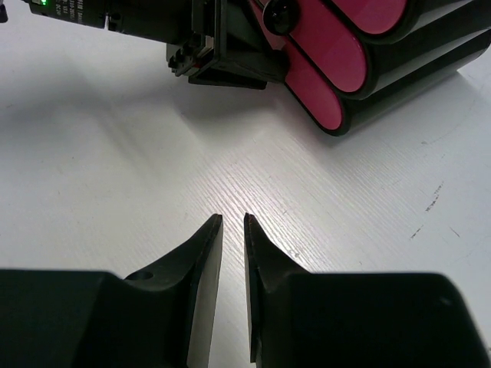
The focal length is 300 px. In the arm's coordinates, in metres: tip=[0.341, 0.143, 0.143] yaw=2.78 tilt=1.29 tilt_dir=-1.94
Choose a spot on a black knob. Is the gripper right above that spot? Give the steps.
Black knob: at (281, 13)
Going straight down, the gripper lands at: (234, 263)
Error right in the picture ≈ 0.035 m
Error up in the picture ≈ 0.182 m
Picture right, in the arm's axes = (cos(yaw), sin(yaw)) = (cos(2.78), sin(2.78)) = (-0.935, 0.354)
Picture up, in the arm's axes = (-sin(yaw), cos(yaw)) = (-0.354, -0.935)
Move = error right · picture right + error up · picture up = 0.035 · (-0.935, 0.354) + 0.182 · (-0.354, -0.935) = (-0.097, -0.158) m
Target = tip + move = (0.341, 0.143) + (-0.097, -0.158) = (0.244, -0.015) m
Length of the move = √((-0.097)² + (-0.158)²) = 0.185 m
Lined up (within 0.02 m)? 0.185 ≥ 0.02, so no
